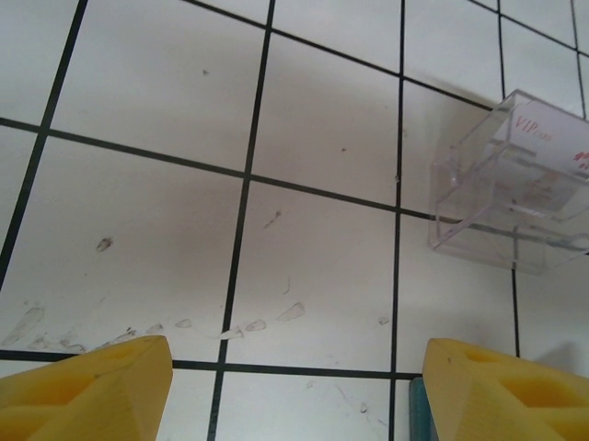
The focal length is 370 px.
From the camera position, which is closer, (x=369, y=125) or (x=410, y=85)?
(x=369, y=125)

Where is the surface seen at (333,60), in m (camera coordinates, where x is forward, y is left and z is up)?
(0.241, -0.027, 0.108)

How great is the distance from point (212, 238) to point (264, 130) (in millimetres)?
71

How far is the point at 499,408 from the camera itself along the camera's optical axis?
0.061 m

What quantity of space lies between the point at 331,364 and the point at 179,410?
3.16 inches

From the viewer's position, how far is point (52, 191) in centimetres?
16.7

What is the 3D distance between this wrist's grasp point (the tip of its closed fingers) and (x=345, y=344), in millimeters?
117

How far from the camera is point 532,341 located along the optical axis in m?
0.251

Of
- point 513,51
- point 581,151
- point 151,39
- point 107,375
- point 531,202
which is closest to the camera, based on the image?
point 107,375

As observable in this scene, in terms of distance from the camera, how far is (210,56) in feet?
0.688

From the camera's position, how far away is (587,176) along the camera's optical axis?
0.242 meters

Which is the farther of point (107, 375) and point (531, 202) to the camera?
point (531, 202)

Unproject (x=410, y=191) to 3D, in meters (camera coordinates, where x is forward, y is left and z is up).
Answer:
(0.241, -0.078, 0.021)

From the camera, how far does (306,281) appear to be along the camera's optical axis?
0.202 m

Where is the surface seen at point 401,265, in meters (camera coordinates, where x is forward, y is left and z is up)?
(0.227, -0.068, -0.026)

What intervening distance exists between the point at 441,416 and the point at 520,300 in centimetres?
21.4

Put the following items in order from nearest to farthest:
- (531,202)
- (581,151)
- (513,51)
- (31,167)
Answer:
1. (31,167)
2. (581,151)
3. (531,202)
4. (513,51)

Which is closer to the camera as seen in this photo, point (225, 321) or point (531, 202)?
point (225, 321)

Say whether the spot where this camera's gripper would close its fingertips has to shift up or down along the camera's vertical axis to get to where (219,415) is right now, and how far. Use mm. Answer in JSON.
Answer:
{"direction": "down", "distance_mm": 58}

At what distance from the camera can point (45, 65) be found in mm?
177

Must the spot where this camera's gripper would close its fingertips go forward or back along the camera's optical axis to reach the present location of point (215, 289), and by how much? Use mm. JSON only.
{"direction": "forward", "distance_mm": 90}

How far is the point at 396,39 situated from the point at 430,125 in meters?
0.068

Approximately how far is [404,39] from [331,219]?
156mm

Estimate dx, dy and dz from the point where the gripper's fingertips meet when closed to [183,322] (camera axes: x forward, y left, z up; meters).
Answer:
(0.082, 0.054, -0.014)

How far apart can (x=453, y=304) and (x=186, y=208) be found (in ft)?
0.578

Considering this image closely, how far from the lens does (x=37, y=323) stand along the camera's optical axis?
0.155 metres

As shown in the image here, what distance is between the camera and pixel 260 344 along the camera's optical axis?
7.34 inches
